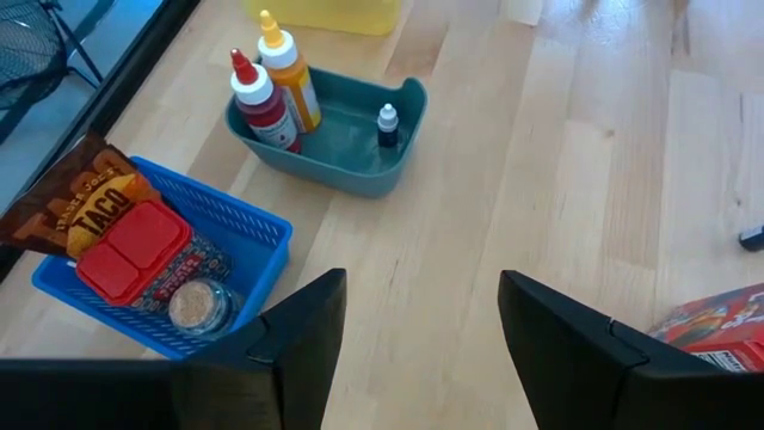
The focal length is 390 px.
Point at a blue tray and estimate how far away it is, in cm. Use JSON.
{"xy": [245, 231], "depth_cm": 32.1}
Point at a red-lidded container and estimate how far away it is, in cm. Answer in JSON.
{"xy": [152, 255], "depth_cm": 24.5}
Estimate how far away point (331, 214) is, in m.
0.344
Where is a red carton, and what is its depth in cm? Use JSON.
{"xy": [712, 327], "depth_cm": 22.6}
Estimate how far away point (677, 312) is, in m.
0.294
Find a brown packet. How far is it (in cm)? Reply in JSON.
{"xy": [56, 221], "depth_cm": 23.7}
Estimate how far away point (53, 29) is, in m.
1.278
